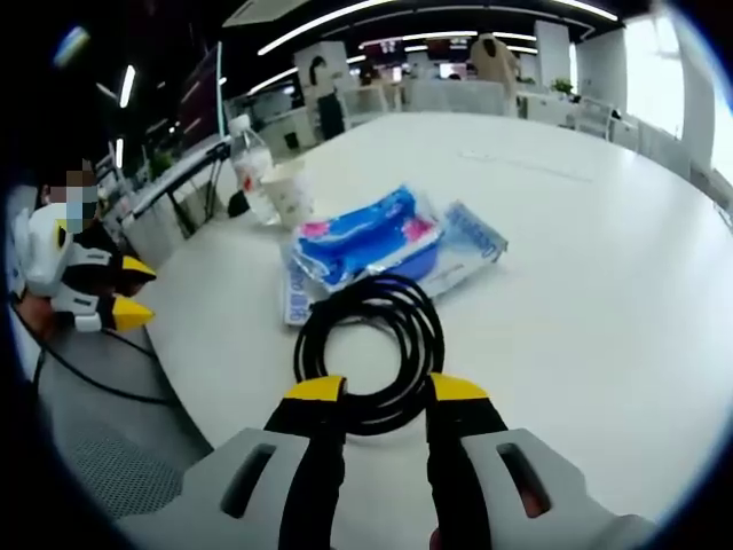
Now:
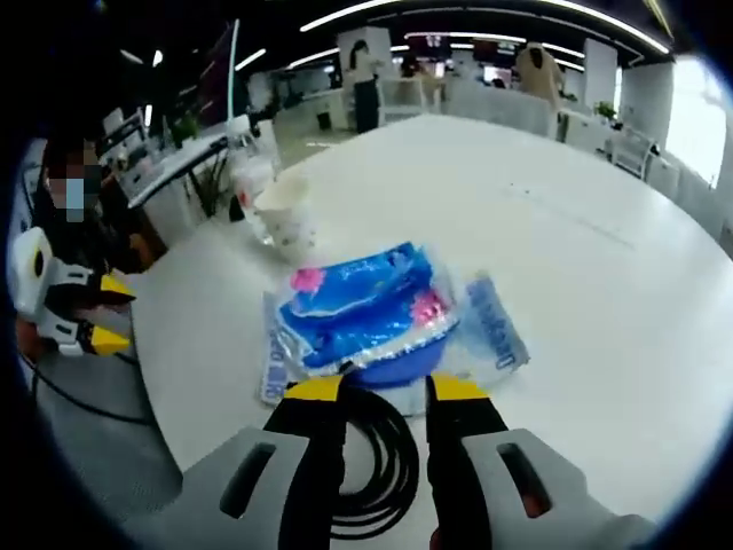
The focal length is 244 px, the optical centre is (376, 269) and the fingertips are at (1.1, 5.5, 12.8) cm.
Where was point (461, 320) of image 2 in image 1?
[445, 232]
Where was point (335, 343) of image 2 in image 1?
[346, 264]
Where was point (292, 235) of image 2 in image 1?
[296, 202]
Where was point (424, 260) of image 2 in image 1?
[408, 193]
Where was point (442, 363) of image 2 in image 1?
[437, 266]
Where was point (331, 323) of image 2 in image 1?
[341, 248]
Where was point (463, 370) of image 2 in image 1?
[455, 264]
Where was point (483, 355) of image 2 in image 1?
[468, 252]
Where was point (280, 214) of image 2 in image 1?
[284, 184]
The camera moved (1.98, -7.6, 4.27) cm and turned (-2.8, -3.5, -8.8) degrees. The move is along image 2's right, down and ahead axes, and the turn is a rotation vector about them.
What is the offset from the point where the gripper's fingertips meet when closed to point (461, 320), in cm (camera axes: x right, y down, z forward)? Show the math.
Match in image 1: (445, 232)
Lens distortion: small
Corrected for the turn = (445, 232) rotated by (2.8, 3.5, 8.8) degrees = (468, 231)
Disparity in y = 231 - 320 = -89 px
Pixels from centre = 231 - 269 = -38 px
Depth = (focal length * move down - pixels from centre * move ahead) / disparity = (244 * (-7.6) - (-38) * 4.27) / (-89) = (-1854.4 - (-162.26)) / (-89) = -1692.14 / (-89) = 19.0 cm
Right of the camera ≈ 7.0 cm
Down from the camera ≈ 4.2 cm
From the fingertips = (right, down, depth) - fingertips = (7.0, 4.2, 19.0) - (1.1, 5.5, 12.8) = (5.9, -1.3, 6.2) cm
Would the fingertips close on that exact spot? no
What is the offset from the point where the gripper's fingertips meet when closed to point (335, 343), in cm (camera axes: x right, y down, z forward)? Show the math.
Match in image 1: (346, 264)
Lens distortion: small
Corrected for the turn = (346, 264) rotated by (2.8, 3.5, 8.8) degrees = (363, 249)
Disparity in y = 249 - 343 = -94 px
Pixels from centre = 249 - 269 = -20 px
Depth = (focal length * move down - pixels from centre * move ahead) / disparity = (244 * (-7.6) - (-20) * 4.27) / (-94) = (-1854.4 - (-85.4)) / (-94) = -1769 / (-94) = 18.8 cm
Right of the camera ≈ -3.3 cm
Down from the camera ≈ 5.9 cm
From the fingertips = (right, down, depth) - fingertips = (-3.3, 5.9, 18.8) - (1.1, 5.5, 12.8) = (-4.4, 0.4, 6.0) cm
Would the fingertips close on that exact spot? no
